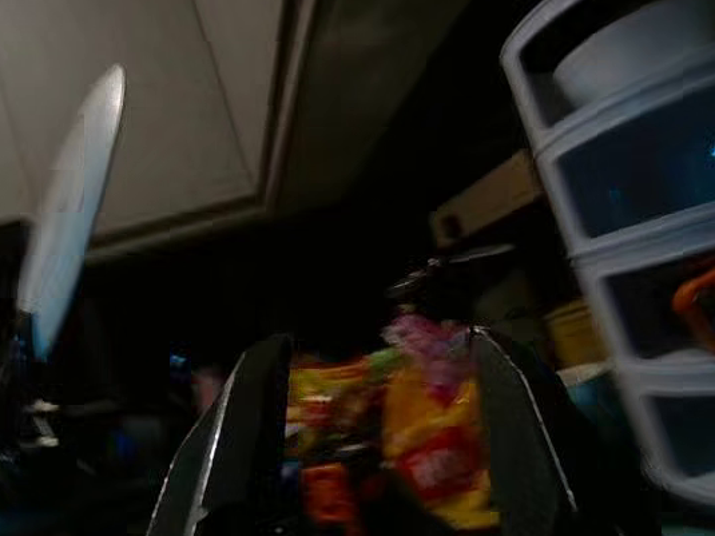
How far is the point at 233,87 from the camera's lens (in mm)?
1222

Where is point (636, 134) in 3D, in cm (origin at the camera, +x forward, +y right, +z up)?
(43.5, 22.2, 10.7)

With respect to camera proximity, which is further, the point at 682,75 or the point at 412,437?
the point at 412,437

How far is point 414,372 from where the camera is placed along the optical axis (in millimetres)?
584

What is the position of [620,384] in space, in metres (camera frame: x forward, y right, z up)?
(0.474, 0.229, -0.101)

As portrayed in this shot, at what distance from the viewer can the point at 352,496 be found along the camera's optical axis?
0.571 meters

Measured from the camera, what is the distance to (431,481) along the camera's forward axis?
538mm

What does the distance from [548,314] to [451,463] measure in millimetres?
307

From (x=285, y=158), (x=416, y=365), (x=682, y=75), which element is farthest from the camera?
(x=285, y=158)

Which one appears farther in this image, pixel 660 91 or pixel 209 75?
pixel 209 75

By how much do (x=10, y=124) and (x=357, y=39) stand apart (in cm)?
92.3

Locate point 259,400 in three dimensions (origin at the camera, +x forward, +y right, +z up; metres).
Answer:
(0.079, -0.015, -0.020)

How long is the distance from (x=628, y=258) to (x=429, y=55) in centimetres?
65.1

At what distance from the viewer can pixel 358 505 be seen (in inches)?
22.59

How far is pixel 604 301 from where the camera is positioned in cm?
46.5

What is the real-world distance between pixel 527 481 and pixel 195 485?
44mm

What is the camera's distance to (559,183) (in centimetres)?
48.2

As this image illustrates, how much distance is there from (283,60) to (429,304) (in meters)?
0.439

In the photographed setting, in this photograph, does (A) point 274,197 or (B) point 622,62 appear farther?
(A) point 274,197

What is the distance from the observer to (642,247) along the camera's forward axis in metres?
0.421

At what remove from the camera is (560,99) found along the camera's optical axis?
49.2cm

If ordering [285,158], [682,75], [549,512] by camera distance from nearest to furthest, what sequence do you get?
[549,512]
[682,75]
[285,158]

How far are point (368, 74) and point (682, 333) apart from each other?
0.672m
